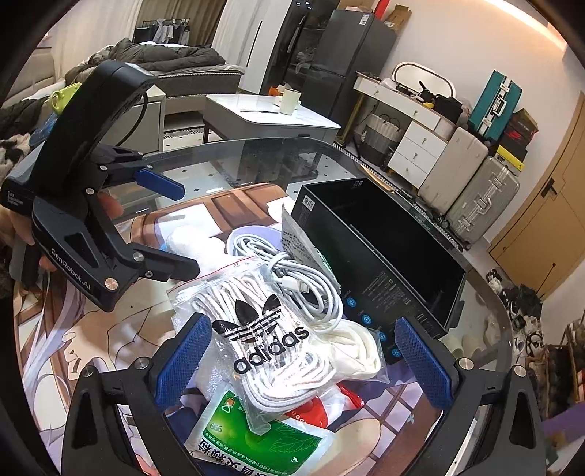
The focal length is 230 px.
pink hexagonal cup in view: no
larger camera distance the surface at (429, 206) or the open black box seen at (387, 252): the surface at (429, 206)
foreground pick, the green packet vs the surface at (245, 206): the green packet
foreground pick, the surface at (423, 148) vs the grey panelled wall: no grey panelled wall in view
